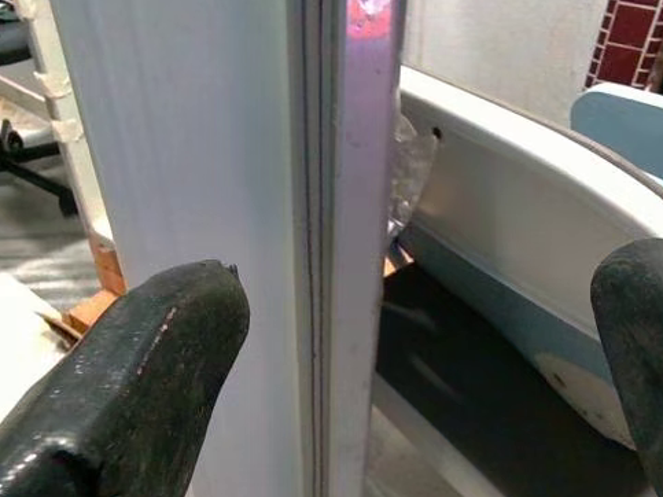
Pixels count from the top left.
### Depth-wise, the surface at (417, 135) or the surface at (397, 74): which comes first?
The surface at (397, 74)

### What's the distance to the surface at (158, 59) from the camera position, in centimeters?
20.4 cm

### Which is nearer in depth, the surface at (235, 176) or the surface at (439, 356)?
The surface at (235, 176)

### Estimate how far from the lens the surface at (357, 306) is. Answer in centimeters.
24.5 cm

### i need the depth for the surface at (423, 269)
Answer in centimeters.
69.1 cm

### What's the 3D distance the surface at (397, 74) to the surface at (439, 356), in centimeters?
44.3 cm

